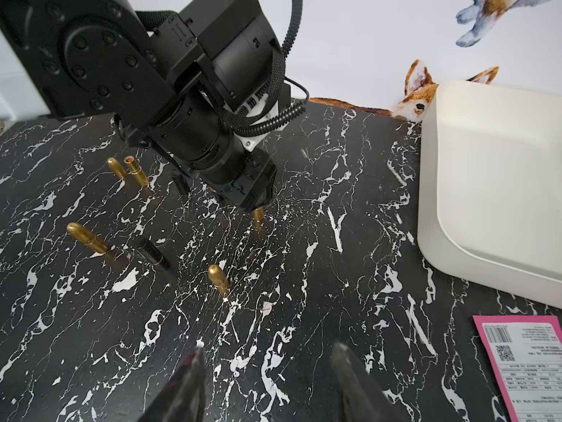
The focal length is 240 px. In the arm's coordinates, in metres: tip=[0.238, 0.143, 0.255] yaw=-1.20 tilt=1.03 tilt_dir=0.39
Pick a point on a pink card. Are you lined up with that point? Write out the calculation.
Pink card: pixel (548, 391)
Going straight down, the gripper lands at: (279, 377)
Error right in the picture ≈ 0.318 m
Error up in the picture ≈ -0.012 m
Picture right, in the arm's axes = (cos(yaw), sin(yaw)) = (cos(-1.20), sin(-1.20)) = (0.362, -0.932)
Picture up, in the arm's axes = (-sin(yaw), cos(yaw)) = (0.932, 0.362)
Move = error right × picture right + error up × picture up = 0.318 × (0.362, -0.932) + (-0.012) × (0.932, 0.362) = (0.104, -0.301) m
Target = tip + move = (0.238, 0.143) + (0.104, -0.301) = (0.342, -0.158) m
Distance to move = √(0.104² + (-0.301)²) = 0.318 m
Lined up (within 0.02 m)? 0.318 ≥ 0.02, so no
